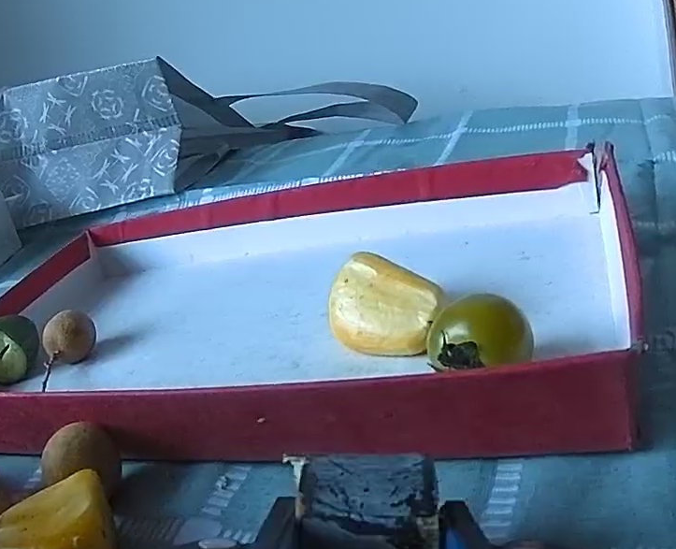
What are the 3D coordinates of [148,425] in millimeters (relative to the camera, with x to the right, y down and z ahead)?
(-65, 50, 228)

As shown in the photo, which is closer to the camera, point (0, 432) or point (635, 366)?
point (635, 366)

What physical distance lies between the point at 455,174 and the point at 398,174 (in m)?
0.031

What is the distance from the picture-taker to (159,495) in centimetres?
22.7

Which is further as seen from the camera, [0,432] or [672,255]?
[672,255]

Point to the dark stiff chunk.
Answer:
(366, 525)

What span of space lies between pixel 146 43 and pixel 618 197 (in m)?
0.743

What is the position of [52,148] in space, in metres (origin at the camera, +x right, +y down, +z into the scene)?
(-0.256, -0.118, 0.587)

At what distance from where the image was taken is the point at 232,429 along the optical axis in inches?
8.63

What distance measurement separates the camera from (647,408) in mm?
204

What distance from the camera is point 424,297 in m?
0.260

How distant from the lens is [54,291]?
39.9 centimetres

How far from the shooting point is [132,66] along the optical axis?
535mm

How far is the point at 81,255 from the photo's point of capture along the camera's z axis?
429 mm

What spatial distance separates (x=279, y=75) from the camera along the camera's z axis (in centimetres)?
82.2

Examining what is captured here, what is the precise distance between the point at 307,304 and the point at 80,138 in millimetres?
358

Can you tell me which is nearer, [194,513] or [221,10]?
[194,513]

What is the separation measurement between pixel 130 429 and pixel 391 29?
0.633 m
